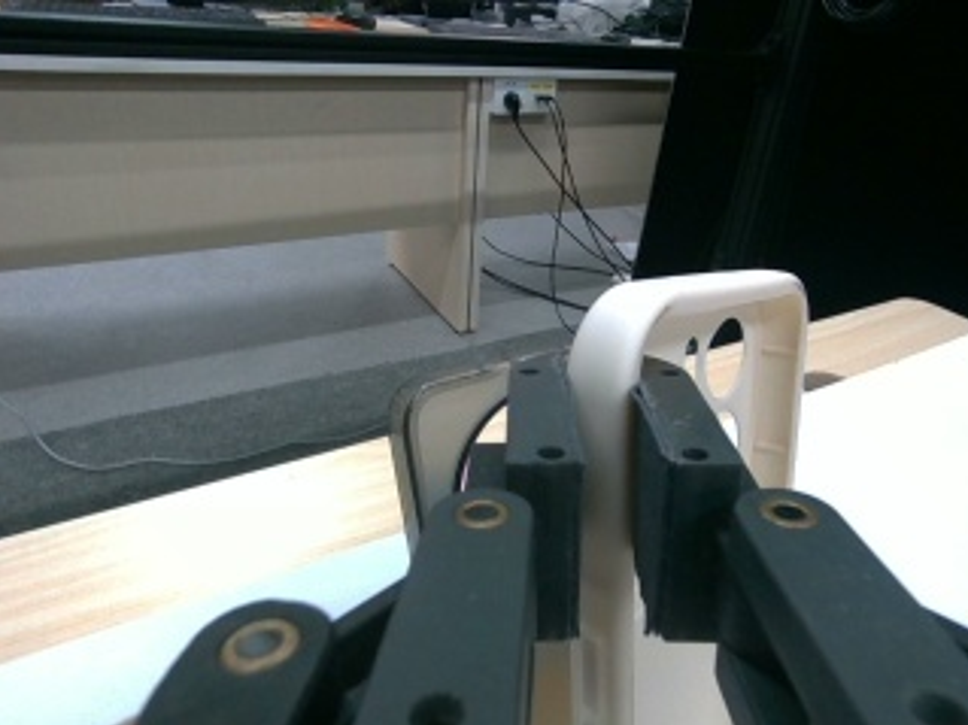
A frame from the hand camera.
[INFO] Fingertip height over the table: 17.3 cm
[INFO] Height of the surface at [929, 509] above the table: 0.0 cm
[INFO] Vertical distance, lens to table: 23.8 cm
